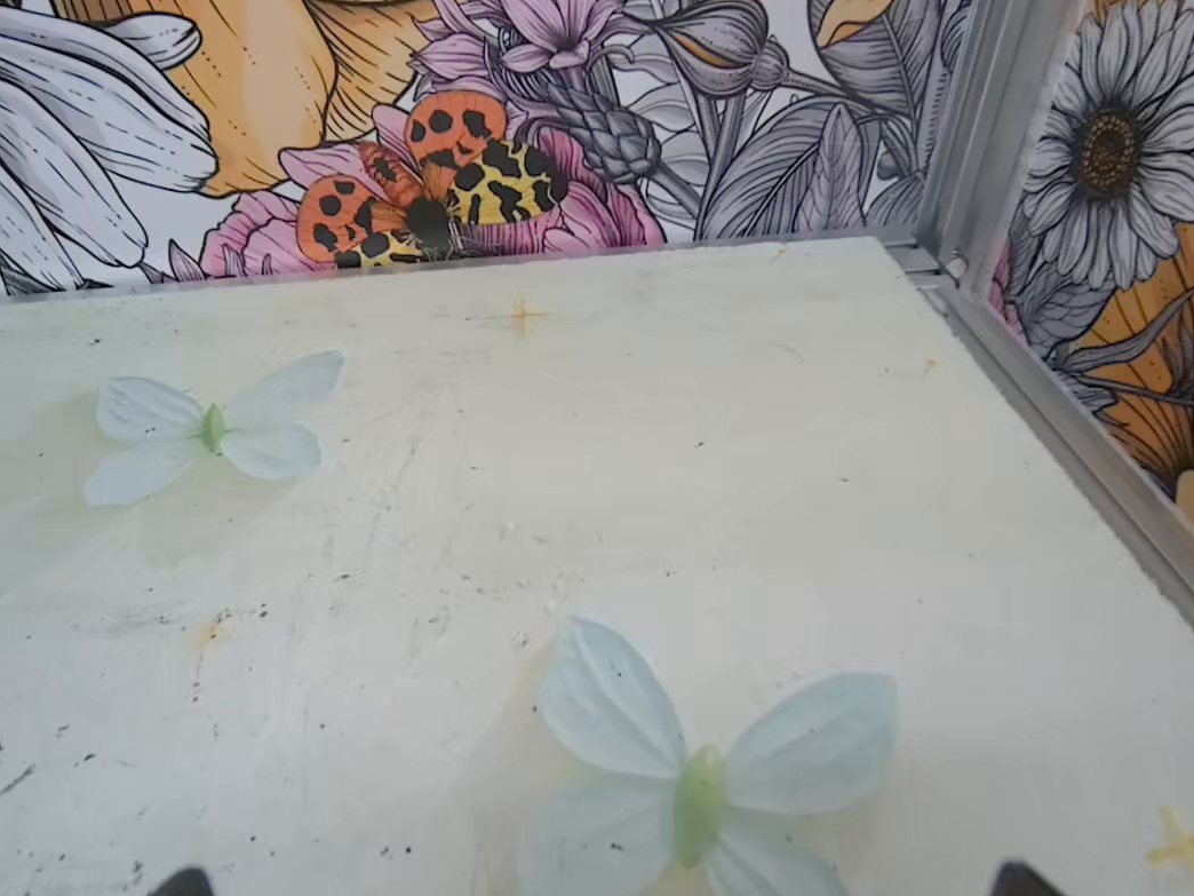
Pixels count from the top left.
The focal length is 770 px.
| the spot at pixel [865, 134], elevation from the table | 3.7 cm |
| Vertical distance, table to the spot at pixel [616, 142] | 4.0 cm |
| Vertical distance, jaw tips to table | 9.9 cm |
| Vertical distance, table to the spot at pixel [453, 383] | 0.0 cm |
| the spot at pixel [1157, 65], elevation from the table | 9.6 cm |
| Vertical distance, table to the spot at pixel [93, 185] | 3.7 cm |
